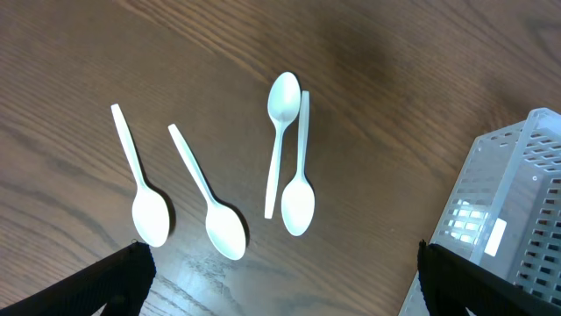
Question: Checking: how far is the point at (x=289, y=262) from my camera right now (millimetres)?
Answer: 324

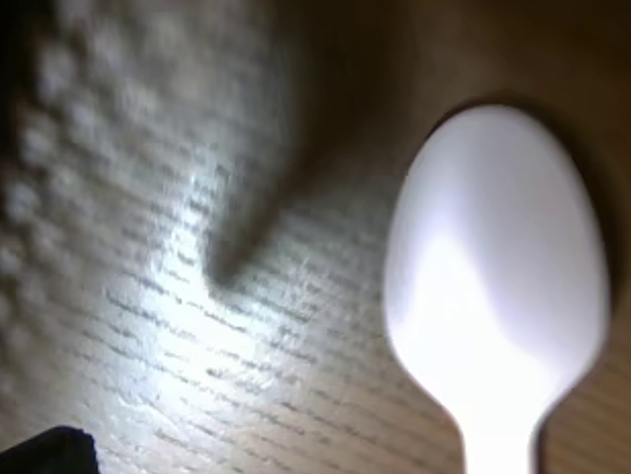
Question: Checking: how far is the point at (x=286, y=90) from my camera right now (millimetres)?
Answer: 100

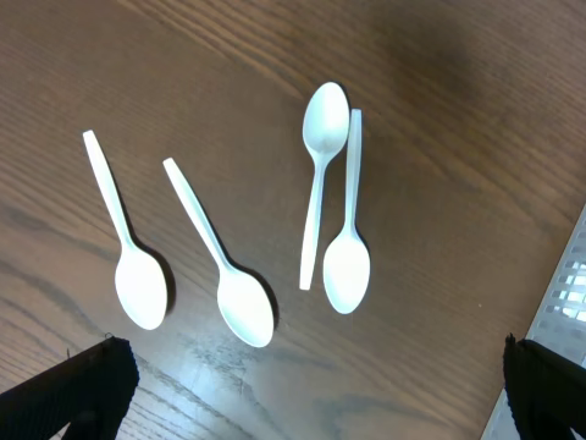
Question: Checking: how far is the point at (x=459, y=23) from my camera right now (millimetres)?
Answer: 342

